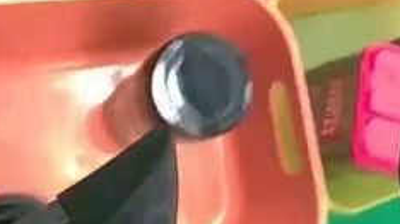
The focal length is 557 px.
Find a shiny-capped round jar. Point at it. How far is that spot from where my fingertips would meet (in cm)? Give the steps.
Where the fingertips would meet: at (298, 152), depth ≈ 10.9 cm
Shiny-capped round jar: at (202, 82), depth ≈ 22.7 cm
Forward = object depth - fingertip depth = 22.7 - 10.9 = 11.8 cm
Right of the fingertips ≈ -2.8 cm
Down from the fingertips ≈ -0.8 cm
Distance = √(forward² + right² + down²) = √(11.8² + (-2.8)² + (-0.8)²) = 12.2 cm
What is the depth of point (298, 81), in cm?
28.1
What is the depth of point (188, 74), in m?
0.226
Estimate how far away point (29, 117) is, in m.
0.299
